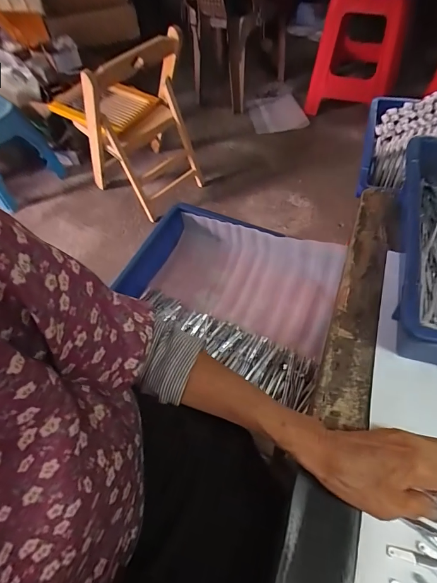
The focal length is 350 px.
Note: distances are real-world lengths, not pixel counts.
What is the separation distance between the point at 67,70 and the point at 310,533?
93.04 inches

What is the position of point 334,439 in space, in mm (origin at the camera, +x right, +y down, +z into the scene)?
(92, 116, 280)

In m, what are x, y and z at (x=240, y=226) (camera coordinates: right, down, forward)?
(0.038, -0.113, 0.612)

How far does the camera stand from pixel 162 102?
157.3 centimetres

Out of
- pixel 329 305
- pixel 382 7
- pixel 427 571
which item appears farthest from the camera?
pixel 382 7

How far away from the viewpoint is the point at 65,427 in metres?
0.247

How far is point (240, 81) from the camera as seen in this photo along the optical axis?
2.351 metres

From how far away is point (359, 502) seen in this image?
26.0cm

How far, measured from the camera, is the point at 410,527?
283mm

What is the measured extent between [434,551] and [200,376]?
0.744 feet

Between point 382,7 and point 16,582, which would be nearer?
point 16,582

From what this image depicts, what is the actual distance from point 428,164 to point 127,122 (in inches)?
68.37

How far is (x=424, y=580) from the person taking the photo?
0.874ft

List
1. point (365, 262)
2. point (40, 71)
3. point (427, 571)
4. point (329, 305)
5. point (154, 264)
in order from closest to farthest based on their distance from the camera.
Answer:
1. point (427, 571)
2. point (365, 262)
3. point (329, 305)
4. point (154, 264)
5. point (40, 71)

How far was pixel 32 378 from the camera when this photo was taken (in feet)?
0.696

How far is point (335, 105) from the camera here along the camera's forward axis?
191.1 cm

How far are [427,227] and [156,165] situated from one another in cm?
169.0

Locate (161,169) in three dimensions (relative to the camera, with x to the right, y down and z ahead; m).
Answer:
(-0.300, -0.639, 1.860)

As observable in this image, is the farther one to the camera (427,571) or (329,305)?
(329,305)

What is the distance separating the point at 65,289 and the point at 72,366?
60mm

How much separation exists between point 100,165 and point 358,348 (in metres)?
1.421

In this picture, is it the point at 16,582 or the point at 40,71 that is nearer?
the point at 16,582

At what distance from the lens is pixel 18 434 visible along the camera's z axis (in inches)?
8.87
